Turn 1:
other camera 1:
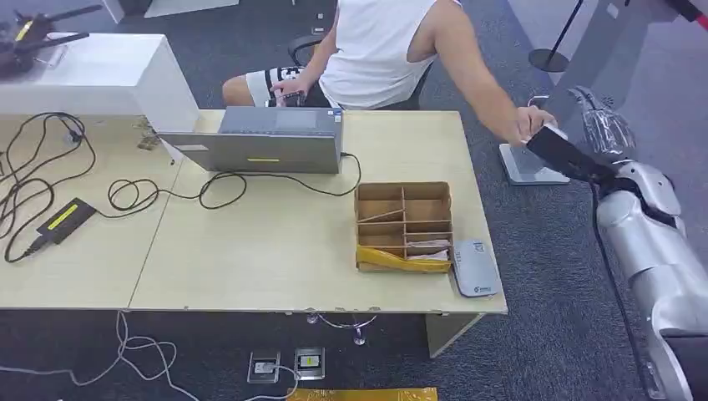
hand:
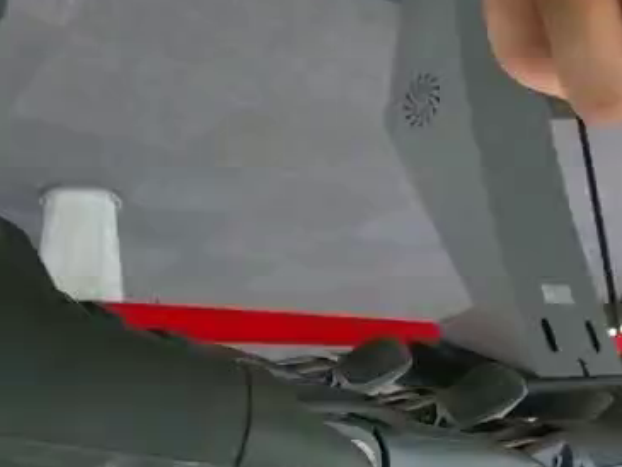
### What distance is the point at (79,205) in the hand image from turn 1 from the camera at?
264 cm

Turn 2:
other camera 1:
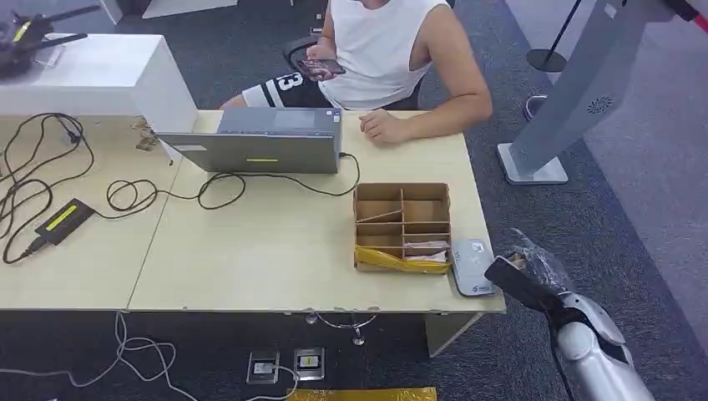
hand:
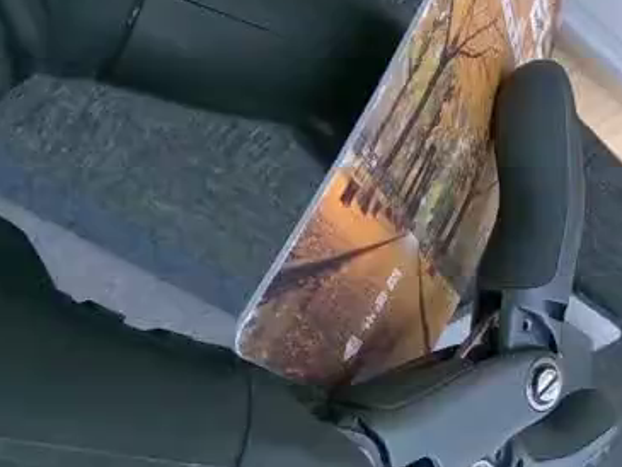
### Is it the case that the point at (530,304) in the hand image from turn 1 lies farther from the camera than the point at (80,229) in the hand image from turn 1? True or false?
false

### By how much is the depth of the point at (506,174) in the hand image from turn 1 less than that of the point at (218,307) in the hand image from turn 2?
47 cm

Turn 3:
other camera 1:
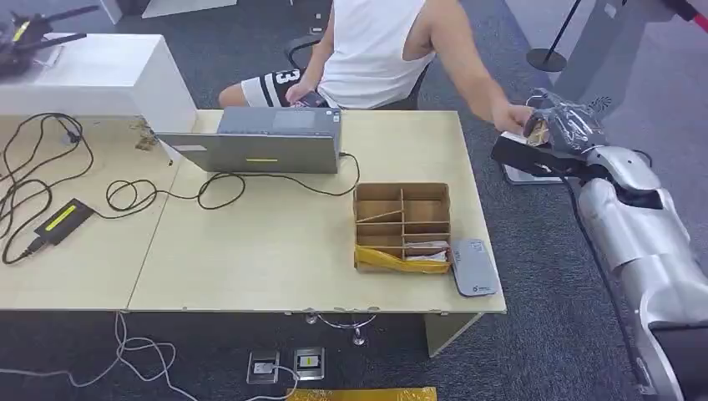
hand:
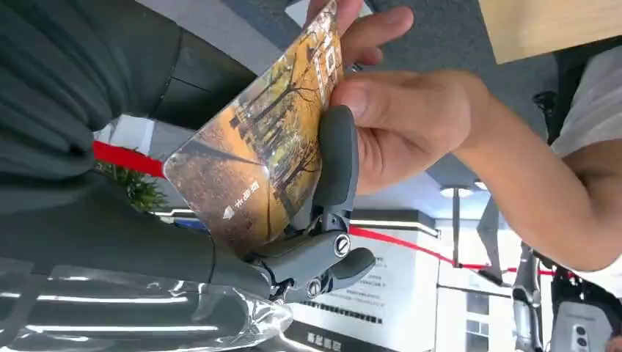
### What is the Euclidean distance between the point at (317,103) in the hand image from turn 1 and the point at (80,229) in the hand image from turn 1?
92 cm

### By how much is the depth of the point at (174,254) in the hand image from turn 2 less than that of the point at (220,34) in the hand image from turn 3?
24 cm

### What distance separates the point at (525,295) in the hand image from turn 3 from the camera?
152 cm

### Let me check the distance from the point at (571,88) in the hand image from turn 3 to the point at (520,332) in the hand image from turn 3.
135 cm

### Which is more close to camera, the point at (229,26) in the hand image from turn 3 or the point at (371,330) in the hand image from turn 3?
the point at (229,26) in the hand image from turn 3

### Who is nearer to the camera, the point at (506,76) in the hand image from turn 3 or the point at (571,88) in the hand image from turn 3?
the point at (571,88) in the hand image from turn 3

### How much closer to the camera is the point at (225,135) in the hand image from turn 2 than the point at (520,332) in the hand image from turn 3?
32 cm

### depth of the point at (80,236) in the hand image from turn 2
139 cm

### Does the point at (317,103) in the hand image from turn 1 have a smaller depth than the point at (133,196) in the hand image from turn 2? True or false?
false

